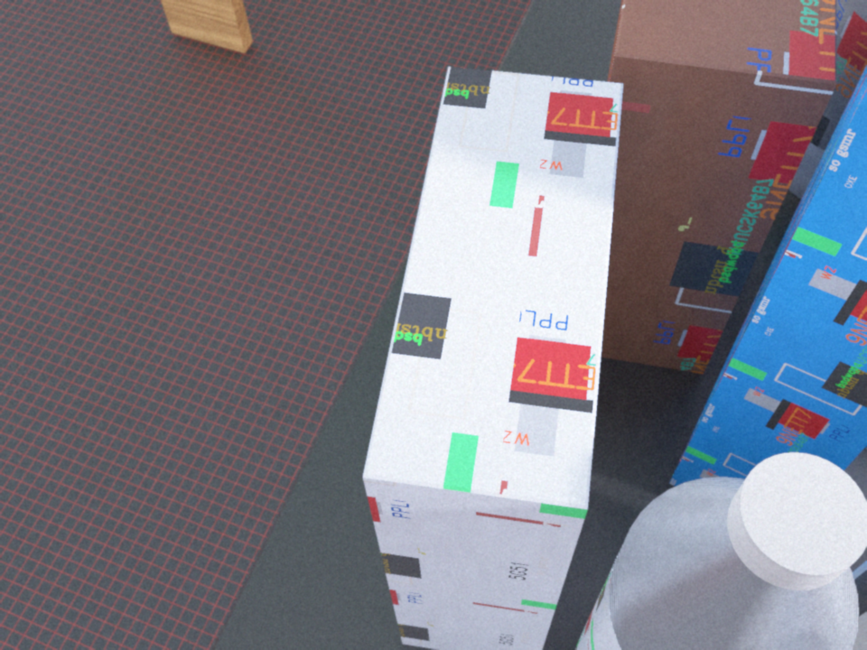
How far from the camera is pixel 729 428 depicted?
1.287ft

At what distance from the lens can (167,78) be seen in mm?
1711

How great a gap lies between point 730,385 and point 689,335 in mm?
95

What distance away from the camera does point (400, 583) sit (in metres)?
0.341

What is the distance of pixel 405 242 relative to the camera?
1.520m

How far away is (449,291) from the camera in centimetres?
28.4

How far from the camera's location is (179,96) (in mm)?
1690

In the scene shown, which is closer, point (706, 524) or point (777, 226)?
point (706, 524)

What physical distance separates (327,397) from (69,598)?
42.6 cm

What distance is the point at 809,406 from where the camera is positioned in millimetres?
352

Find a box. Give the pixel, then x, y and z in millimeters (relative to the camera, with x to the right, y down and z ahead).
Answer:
(496,361), at (18, 10, 271)

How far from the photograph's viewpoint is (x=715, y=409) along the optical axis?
386mm

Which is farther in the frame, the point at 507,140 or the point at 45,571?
the point at 45,571

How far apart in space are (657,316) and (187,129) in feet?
4.421

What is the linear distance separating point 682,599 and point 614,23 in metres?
0.447

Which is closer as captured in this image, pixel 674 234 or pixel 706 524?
pixel 706 524

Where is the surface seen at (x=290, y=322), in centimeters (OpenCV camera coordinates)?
(-21.4, -0.3, 145.1)

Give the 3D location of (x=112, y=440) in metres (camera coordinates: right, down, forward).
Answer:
(-0.450, 0.161, 1.361)
